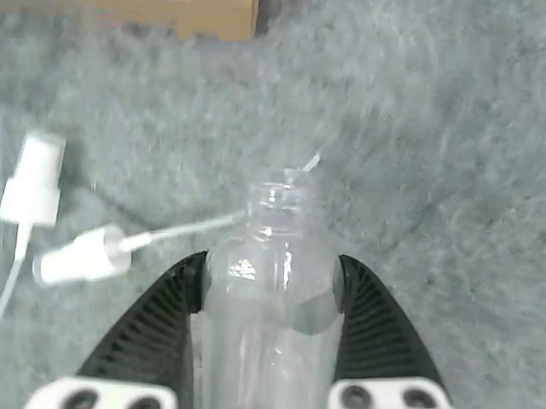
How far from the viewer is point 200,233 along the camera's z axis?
0.209 m

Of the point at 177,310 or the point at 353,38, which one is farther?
the point at 353,38

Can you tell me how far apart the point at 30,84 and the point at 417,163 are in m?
0.209

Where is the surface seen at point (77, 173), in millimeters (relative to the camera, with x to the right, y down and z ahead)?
(-107, -17, 203)

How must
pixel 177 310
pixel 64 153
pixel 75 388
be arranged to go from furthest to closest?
pixel 64 153, pixel 177 310, pixel 75 388

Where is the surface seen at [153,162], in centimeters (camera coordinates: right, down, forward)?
(-6.8, -2.3, 20.5)

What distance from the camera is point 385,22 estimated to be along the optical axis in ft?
0.675

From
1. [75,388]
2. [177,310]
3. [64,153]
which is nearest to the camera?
[75,388]

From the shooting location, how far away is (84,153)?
20.2 centimetres

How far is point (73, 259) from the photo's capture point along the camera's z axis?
0.187 meters

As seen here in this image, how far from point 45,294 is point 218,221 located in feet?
0.328

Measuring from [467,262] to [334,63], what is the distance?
0.134m

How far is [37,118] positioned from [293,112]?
0.133 metres

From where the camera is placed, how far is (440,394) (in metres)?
0.076

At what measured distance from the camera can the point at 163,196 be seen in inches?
8.13

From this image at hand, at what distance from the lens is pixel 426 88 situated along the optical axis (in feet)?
0.690

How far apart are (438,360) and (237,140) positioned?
0.170 m

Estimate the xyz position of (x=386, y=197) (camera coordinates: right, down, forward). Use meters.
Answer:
(0.059, -0.004, 0.214)

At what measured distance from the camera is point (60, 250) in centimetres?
19.1

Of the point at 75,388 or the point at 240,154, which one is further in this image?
the point at 240,154

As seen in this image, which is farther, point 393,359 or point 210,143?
point 210,143

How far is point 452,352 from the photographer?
0.734ft

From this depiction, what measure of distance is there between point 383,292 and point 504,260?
148mm
